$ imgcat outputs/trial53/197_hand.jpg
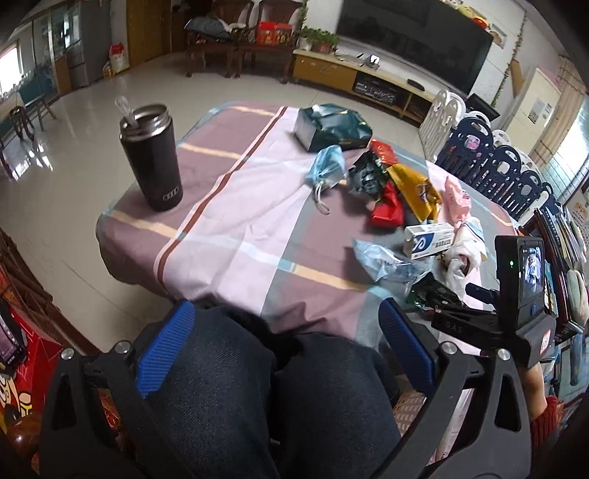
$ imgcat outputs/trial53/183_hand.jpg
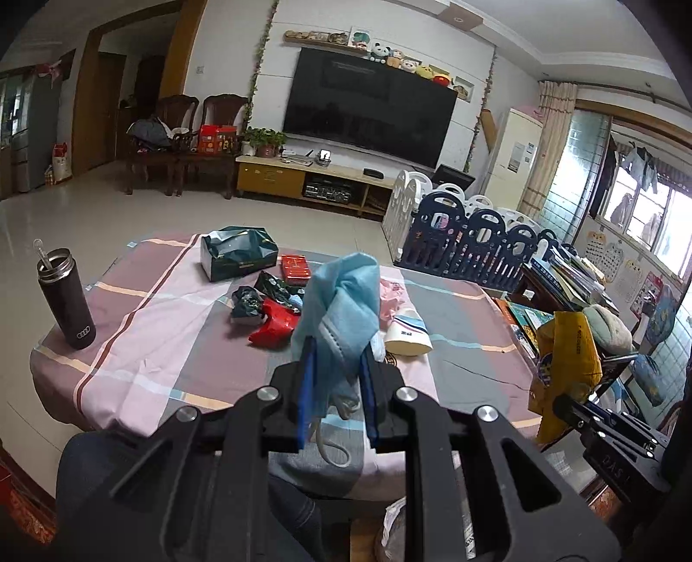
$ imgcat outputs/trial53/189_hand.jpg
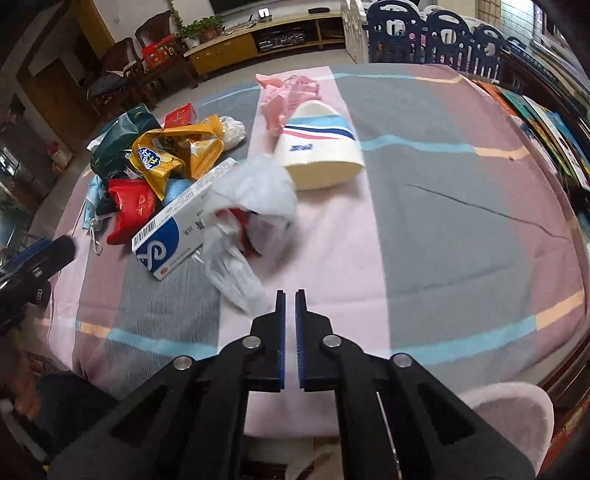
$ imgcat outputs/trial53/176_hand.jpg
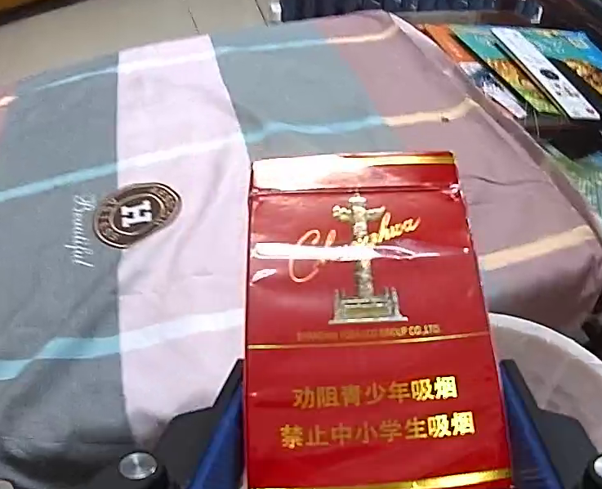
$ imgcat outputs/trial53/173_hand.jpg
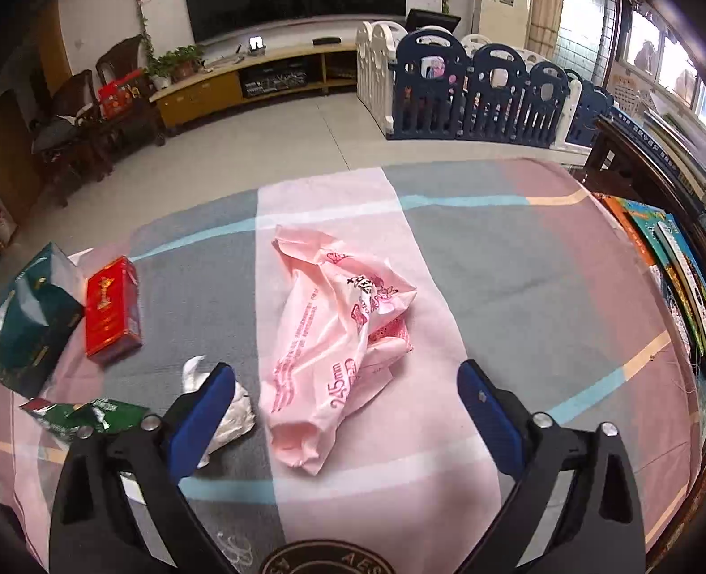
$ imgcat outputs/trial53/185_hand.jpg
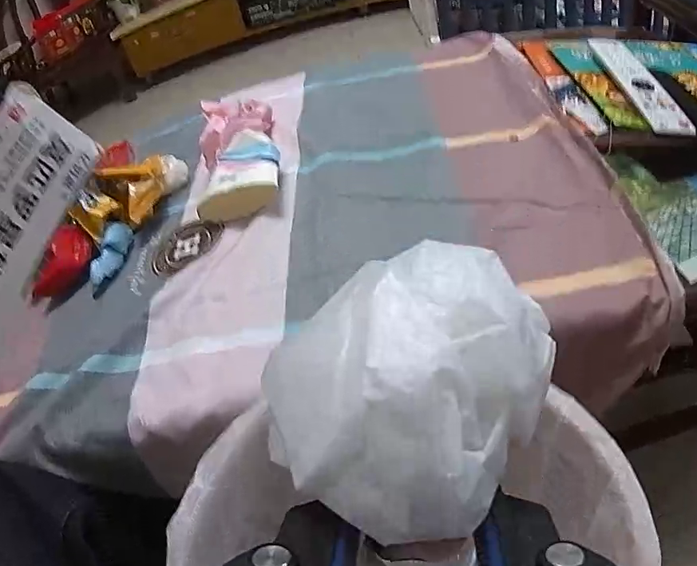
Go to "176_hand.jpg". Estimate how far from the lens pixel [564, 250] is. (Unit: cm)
39.5 cm

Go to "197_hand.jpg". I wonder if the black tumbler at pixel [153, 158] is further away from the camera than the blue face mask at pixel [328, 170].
no

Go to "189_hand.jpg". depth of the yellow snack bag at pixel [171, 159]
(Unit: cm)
21.0 cm

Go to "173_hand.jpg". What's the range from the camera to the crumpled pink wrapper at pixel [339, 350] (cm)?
11.8 cm

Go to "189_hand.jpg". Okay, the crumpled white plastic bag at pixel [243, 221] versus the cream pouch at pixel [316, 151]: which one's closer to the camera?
the crumpled white plastic bag

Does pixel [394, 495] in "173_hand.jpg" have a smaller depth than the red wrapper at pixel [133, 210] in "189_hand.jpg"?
yes

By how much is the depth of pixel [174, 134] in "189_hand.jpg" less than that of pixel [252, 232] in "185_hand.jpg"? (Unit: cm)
24.5 cm

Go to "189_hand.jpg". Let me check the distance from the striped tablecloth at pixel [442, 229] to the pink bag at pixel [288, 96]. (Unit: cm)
20.1 cm

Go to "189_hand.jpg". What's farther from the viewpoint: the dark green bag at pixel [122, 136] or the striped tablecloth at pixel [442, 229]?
the dark green bag

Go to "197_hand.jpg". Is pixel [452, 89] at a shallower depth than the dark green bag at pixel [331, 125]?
no

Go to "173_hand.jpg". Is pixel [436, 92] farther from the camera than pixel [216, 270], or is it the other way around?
pixel [436, 92]

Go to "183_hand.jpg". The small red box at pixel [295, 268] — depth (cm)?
58.3 cm

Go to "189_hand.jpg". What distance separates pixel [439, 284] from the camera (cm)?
14.5 cm

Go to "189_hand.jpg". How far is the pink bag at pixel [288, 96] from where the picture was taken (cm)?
20.9 cm

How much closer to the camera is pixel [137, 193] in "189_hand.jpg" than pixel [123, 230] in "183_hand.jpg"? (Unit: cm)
127.9 cm

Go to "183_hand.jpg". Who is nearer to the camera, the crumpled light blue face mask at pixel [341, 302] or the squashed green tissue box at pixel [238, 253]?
the crumpled light blue face mask

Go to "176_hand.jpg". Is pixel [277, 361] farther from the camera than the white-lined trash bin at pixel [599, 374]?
no

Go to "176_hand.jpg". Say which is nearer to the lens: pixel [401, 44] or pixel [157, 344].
pixel [157, 344]

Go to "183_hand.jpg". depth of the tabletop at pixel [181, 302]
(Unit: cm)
43.3 cm

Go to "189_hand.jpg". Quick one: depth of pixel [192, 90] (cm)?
169.5 cm

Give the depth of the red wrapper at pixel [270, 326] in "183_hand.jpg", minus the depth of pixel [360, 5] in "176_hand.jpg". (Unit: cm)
-128.5 cm

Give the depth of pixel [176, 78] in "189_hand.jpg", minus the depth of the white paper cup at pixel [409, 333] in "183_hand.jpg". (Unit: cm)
140.1 cm

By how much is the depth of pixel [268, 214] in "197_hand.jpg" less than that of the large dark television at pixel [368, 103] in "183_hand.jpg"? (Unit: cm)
187.7 cm

